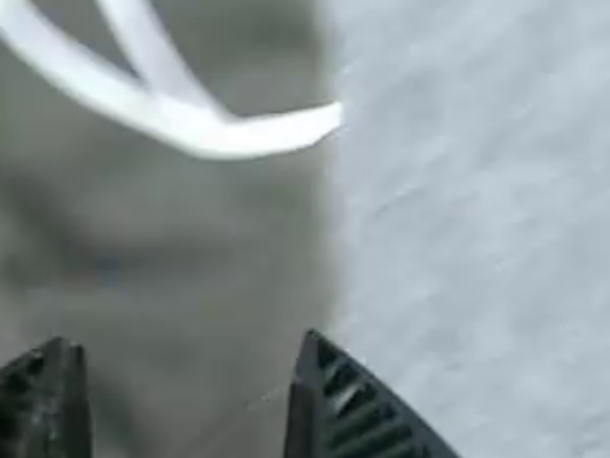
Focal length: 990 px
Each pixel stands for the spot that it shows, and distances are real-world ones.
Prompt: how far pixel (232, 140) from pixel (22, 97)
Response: Somewhere around 4.8 centimeters.

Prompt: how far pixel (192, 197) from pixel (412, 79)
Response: Somewhere around 6.9 centimeters.

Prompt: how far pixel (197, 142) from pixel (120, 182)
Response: Somewhere around 2.0 centimeters.

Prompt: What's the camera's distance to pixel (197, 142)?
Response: It's 21.1 centimeters away.

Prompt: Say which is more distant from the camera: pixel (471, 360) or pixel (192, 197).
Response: Pixel (471, 360) is further away.

